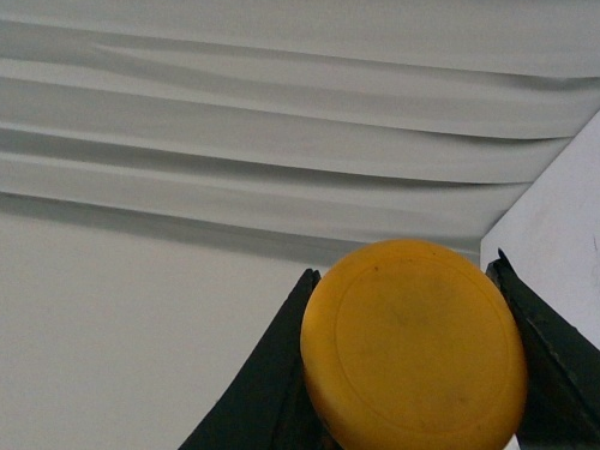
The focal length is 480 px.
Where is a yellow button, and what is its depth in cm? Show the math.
Pixel: (411, 345)
Endpoints: (301, 345), (521, 345)
Size in the image = 521 - 301 = 220 px
Actual size: about 3.4 cm
Distance = focal length * actual size / size in the image = 480 * 3.4 / 220 = 7.4 cm
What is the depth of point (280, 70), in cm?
46.3
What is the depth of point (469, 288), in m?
0.078
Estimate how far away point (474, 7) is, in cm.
37.9
